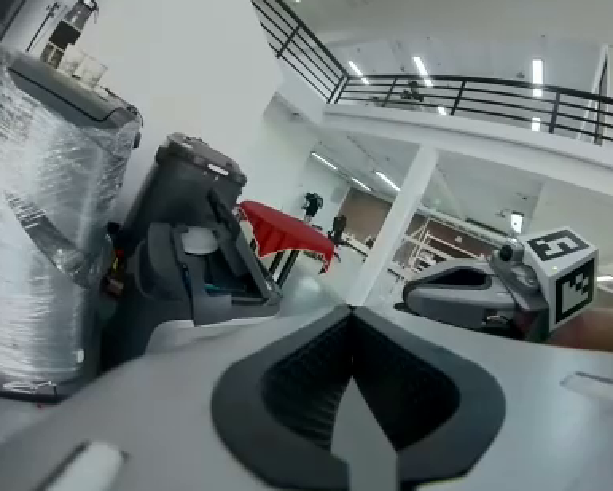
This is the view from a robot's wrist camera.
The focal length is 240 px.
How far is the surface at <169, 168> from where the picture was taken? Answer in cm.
Maybe 125.6 centimetres.

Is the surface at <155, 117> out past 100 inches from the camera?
No

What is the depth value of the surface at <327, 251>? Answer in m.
About 2.171 metres.

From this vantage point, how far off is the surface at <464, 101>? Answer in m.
Approximately 2.705 metres.

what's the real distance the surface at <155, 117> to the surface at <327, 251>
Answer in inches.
It comes to 72.1 inches.

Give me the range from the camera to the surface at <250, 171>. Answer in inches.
Approximately 202.4 inches.

